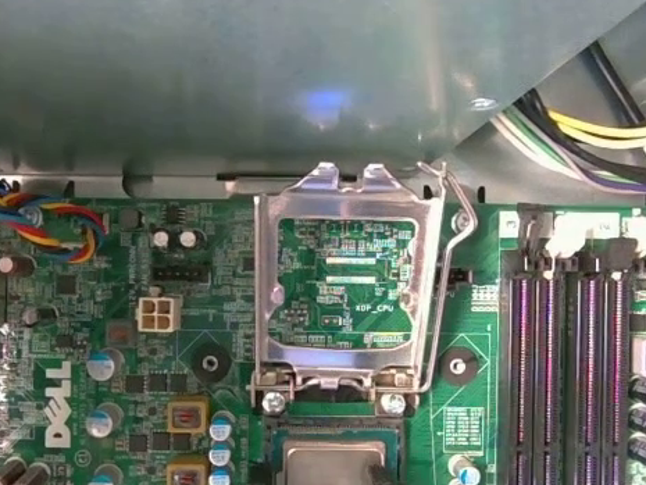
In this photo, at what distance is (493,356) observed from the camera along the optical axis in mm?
169

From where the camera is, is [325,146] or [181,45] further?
[325,146]

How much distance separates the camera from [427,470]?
16.6 centimetres

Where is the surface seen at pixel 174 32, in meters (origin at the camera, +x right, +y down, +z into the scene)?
(-0.020, -0.027, 0.072)

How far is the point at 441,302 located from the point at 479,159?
0.05 m

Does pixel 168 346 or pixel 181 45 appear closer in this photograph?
pixel 181 45

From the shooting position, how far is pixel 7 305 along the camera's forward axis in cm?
15.9

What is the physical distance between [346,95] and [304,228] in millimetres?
74

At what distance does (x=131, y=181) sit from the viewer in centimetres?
17.3

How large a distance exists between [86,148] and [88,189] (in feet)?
0.13

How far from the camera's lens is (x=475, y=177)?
18.1 centimetres

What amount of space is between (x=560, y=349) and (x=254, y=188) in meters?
0.10

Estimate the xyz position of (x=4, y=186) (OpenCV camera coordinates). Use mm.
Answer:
(-94, -17, 157)

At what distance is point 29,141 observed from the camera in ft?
0.42

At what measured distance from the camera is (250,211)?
166 millimetres

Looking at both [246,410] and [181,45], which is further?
[246,410]

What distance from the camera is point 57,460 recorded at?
15.7 centimetres

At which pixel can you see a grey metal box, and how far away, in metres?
(257, 47), 0.077 metres
